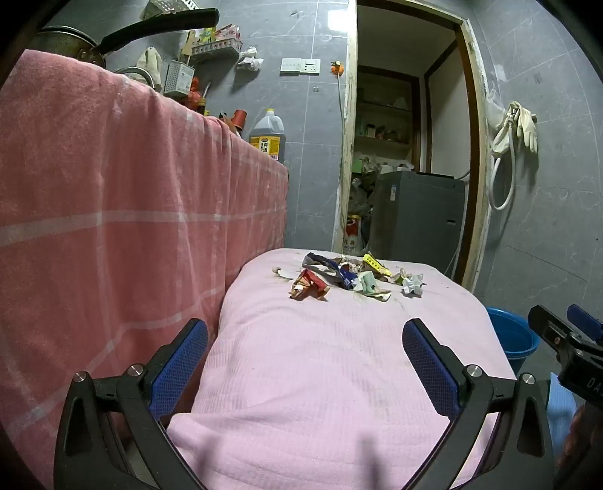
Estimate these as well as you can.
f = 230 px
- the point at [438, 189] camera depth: 120 centimeters
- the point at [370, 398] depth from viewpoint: 16 centimeters
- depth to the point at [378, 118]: 192 centimeters
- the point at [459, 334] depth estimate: 25 centimeters
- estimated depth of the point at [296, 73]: 78 centimeters
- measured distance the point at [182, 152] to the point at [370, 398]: 29 centimeters
